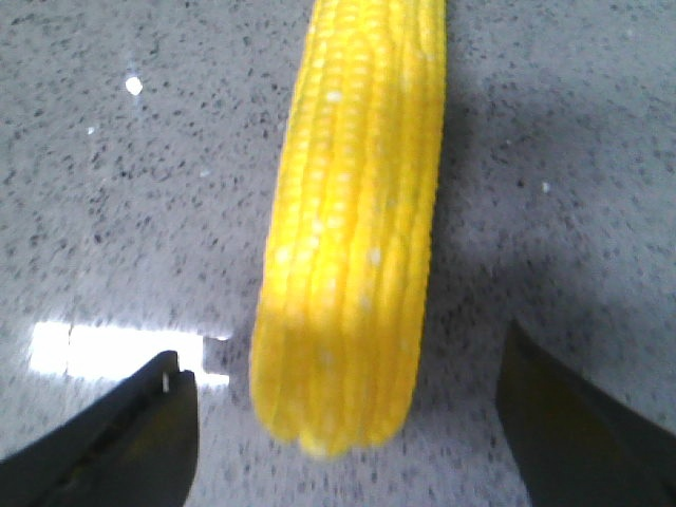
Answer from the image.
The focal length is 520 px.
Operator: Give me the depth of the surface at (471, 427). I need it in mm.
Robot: Close to 185 mm.
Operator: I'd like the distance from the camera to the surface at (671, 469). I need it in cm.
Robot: 6.7 cm or so.
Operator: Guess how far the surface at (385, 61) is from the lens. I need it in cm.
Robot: Estimated at 14.7 cm.
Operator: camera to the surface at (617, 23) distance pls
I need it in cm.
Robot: The surface at (617, 23) sits about 19.3 cm away.
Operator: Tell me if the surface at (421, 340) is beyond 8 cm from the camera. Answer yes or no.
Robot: Yes
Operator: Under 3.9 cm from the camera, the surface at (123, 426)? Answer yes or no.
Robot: No
